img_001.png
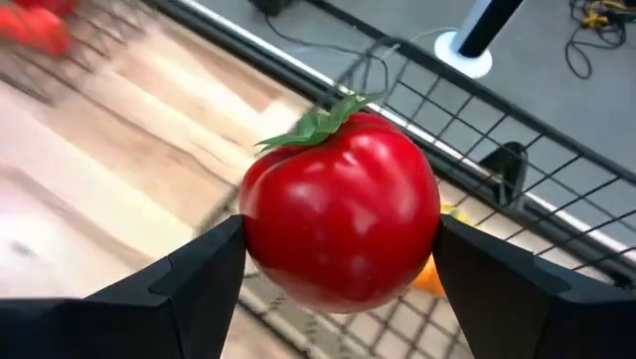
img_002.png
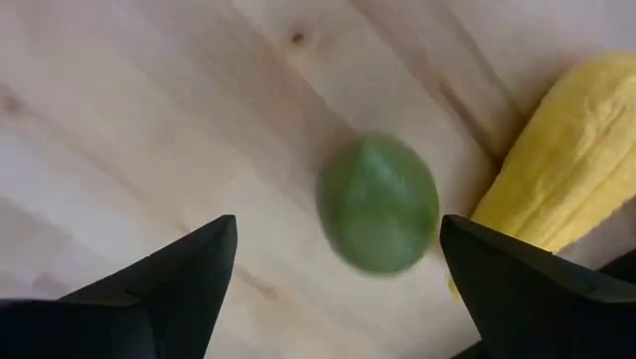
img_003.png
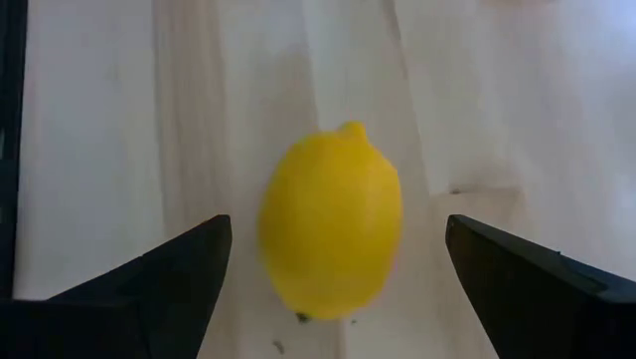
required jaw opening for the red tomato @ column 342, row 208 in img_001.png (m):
0.061
